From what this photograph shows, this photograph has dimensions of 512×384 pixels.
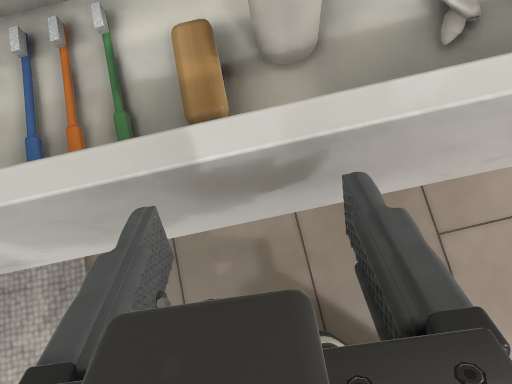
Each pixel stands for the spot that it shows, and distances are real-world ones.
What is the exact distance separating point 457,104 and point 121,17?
1.049 ft

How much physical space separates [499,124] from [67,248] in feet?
0.955

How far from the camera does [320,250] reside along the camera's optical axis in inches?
34.00

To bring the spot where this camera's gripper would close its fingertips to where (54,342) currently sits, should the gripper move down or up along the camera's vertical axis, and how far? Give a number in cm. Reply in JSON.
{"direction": "down", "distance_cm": 2.8}

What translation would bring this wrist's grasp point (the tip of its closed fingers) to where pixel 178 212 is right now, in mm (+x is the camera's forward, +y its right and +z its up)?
(80, -48, -2)

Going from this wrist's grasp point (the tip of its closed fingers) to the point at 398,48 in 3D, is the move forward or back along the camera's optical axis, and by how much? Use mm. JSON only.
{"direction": "forward", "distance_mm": 163}

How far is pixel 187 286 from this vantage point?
0.875 meters

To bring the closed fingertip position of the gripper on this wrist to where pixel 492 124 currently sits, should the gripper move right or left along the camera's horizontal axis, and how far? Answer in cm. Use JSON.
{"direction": "right", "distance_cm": 11.8}

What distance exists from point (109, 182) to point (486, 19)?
336 millimetres

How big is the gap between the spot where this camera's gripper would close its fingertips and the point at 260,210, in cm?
12.9

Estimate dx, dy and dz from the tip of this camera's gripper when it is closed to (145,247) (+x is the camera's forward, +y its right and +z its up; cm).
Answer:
(-2.8, -3.7, -0.8)

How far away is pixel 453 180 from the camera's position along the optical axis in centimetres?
86.9

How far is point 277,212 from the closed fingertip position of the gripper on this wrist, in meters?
0.154

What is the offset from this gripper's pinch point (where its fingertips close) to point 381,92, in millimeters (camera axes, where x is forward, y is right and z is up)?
(-4, 53, 52)

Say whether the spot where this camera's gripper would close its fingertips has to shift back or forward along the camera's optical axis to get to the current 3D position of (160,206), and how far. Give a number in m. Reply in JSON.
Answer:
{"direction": "forward", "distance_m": 0.056}

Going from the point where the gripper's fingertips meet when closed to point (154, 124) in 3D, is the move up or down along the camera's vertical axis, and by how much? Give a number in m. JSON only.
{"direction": "up", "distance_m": 0.070}

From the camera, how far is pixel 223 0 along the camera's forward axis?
34.8 centimetres

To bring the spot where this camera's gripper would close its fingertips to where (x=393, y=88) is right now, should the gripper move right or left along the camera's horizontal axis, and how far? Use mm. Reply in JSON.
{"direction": "right", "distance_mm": 58}

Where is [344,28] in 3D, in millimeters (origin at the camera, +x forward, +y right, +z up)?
(329, 78, 144)

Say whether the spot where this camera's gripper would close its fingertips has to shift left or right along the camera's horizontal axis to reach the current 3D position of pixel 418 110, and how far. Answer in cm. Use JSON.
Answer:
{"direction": "right", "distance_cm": 6.7}
